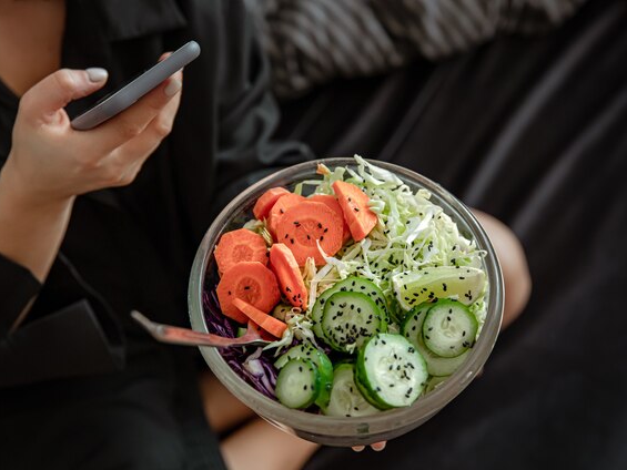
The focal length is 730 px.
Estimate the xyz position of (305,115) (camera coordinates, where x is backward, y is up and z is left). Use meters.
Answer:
(-1.60, 0.26, 0.02)

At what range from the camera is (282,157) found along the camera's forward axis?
1217 mm

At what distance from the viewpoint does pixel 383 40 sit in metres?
1.56

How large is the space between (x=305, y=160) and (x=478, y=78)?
0.59 m

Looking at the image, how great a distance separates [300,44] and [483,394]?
0.79 metres

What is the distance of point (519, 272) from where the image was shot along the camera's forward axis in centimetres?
127

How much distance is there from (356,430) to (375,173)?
0.29 m

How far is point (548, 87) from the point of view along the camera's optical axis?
1620 millimetres

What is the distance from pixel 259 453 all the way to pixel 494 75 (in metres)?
0.98

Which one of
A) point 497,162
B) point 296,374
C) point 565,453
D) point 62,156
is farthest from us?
point 497,162

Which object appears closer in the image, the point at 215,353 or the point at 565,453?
the point at 215,353

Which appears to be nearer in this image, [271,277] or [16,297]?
[271,277]

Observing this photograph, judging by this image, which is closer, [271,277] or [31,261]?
[271,277]

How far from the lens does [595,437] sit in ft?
4.05

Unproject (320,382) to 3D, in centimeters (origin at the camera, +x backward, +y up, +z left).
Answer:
(-68, -14, -1)

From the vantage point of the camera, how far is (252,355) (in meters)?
0.73

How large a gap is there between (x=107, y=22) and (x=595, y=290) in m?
0.98

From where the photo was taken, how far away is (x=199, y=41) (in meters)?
1.09

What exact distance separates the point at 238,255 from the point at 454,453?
2.19 ft

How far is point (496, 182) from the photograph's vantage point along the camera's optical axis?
151 centimetres

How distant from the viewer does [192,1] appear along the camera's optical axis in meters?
1.07

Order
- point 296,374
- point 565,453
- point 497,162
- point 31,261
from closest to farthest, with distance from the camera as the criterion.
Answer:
point 296,374
point 31,261
point 565,453
point 497,162

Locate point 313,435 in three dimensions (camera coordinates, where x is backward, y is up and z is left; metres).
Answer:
(-0.74, -0.20, 0.00)
